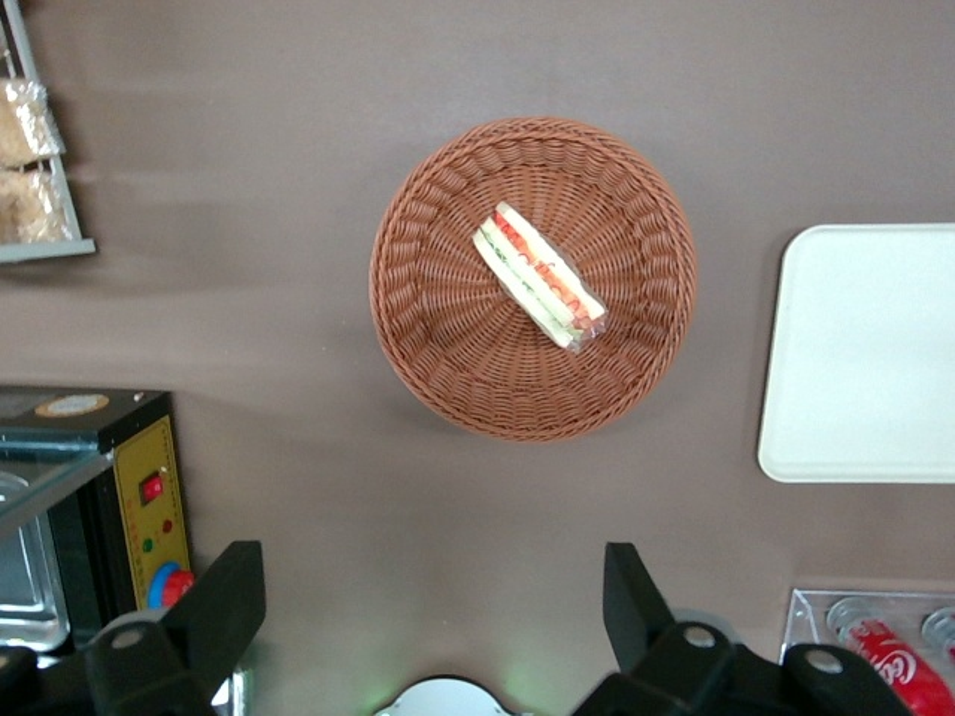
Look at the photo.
Does the gripper's pointing line miss the basket at (448,343) by more than 0.008 m? Format: JSON
Answer: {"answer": true}
Assess: does a 0.2 m forward motion of the gripper take the fingertips past the basket at (448,343)? Format: JSON
Answer: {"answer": false}
From the camera's view, is the sandwich to the left of my hand? Format: JSON
Answer: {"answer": false}
